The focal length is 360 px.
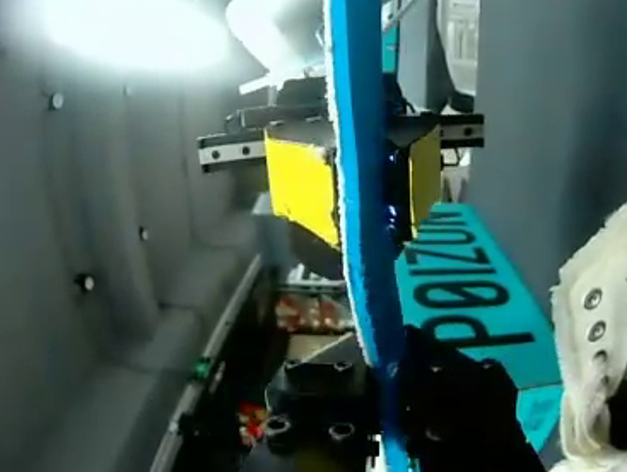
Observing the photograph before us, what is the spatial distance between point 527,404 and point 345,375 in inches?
9.62

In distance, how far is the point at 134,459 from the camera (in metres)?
2.390

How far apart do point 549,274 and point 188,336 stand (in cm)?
378.4

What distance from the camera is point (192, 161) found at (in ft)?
13.924

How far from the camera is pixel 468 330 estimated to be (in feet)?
0.970

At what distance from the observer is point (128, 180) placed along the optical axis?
309.4cm

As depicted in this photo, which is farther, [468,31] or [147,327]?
[147,327]

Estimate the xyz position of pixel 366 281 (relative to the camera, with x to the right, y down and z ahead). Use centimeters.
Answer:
(1.1, 1.0, 7.6)

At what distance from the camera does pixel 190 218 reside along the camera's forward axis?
4330 mm

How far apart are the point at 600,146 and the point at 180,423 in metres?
3.654

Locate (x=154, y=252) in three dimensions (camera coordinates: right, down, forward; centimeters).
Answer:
(-171.3, 20.0, 360.6)

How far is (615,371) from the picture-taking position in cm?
11.3

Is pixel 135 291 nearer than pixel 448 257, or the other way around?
pixel 448 257

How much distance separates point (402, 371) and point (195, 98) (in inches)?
181.33

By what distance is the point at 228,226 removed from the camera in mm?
5211

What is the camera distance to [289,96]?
0.168 meters

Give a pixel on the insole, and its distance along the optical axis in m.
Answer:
(364, 123), 0.064 m

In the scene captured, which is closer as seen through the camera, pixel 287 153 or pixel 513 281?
pixel 287 153
